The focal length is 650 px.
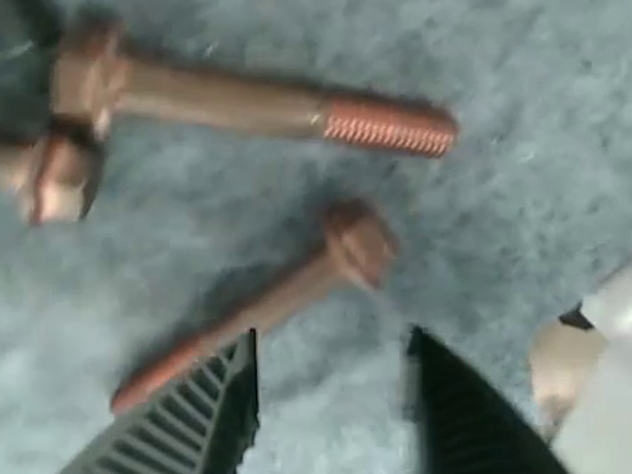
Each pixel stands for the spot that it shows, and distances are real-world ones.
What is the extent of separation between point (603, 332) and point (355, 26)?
9.2cm

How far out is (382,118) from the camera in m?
0.126

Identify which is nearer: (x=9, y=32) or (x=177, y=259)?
(x=9, y=32)

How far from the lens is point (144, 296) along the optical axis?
147 mm

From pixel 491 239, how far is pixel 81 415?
0.108 m

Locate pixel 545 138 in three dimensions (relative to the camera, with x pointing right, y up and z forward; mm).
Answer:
(49, 21, 140)

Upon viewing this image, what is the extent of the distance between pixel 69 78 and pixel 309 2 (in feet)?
0.149

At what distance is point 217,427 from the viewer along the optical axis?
0.327 feet

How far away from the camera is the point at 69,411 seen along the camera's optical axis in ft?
0.521

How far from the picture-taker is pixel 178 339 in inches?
6.02

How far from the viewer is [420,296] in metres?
0.154

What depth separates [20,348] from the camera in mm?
150

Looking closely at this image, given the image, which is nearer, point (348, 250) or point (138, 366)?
point (348, 250)

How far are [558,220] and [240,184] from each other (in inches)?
2.87

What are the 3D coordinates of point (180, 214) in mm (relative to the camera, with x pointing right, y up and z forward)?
(-29, 5, 139)

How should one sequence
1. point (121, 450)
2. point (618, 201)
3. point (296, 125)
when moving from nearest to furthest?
1. point (121, 450)
2. point (296, 125)
3. point (618, 201)

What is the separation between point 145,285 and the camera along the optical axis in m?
0.146

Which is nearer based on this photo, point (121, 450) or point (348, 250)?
point (121, 450)

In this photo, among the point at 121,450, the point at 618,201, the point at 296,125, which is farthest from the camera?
the point at 618,201

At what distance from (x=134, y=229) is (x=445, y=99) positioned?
0.233ft

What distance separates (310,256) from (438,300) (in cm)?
3.5

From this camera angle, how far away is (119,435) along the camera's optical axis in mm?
96

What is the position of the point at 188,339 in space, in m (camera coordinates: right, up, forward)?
(-0.029, -0.024, 0.150)
